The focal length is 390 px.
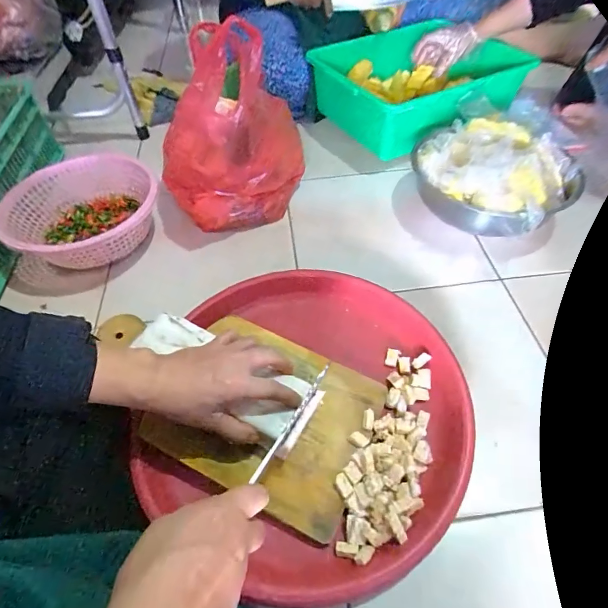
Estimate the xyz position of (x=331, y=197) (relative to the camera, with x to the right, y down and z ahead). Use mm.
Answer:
(53, -210, 770)

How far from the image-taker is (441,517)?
0.374 m

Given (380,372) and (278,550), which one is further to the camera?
(380,372)

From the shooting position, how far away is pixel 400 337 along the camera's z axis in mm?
511

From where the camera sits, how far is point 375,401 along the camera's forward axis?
45.7 centimetres

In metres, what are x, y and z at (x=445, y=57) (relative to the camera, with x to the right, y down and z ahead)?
(0.283, -0.493, 0.781)

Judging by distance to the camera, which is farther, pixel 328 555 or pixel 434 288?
pixel 434 288

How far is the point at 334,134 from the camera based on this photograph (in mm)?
846

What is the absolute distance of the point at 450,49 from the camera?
76.4 centimetres

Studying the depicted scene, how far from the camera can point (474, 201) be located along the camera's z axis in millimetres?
580

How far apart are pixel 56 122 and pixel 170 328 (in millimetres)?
748

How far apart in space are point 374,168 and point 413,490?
0.577 meters

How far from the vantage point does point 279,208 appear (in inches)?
26.86

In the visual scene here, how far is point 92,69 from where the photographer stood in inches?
41.52

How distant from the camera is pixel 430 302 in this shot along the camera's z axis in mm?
581

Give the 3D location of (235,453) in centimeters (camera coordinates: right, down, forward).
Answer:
(-7.2, 15.8, 41.2)

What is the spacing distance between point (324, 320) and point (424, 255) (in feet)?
0.625

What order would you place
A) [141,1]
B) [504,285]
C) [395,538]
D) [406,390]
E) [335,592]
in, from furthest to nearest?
[141,1]
[504,285]
[406,390]
[395,538]
[335,592]

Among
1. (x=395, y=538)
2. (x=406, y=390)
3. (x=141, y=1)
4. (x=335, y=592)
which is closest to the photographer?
(x=335, y=592)

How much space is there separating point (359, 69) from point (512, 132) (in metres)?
0.381

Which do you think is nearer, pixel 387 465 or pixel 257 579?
pixel 257 579

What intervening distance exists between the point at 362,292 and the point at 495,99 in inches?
19.79

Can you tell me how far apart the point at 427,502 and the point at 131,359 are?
1.052 feet
